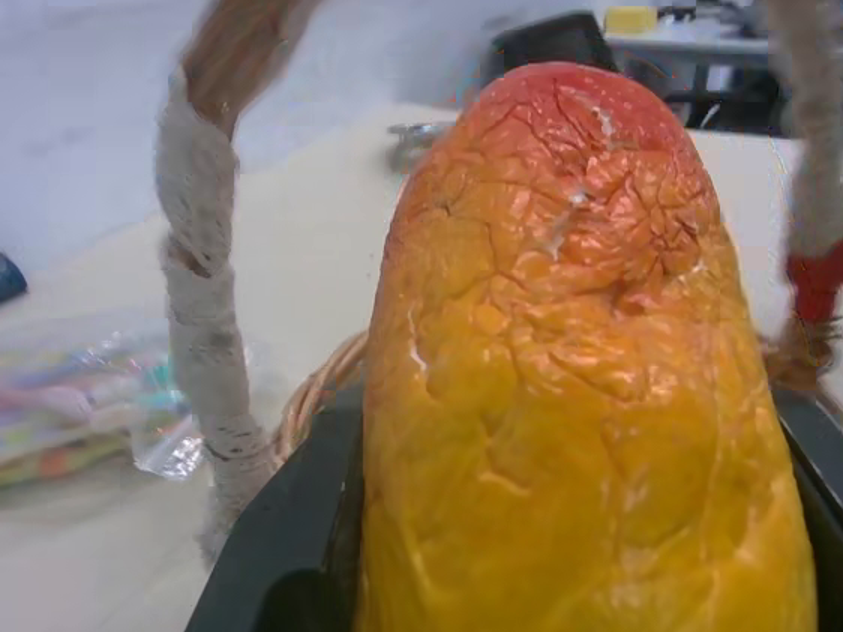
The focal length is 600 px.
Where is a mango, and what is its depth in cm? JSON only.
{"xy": [585, 416], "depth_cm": 5.6}
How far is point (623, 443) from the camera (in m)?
0.06
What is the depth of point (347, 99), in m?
0.84
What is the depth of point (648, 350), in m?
0.06
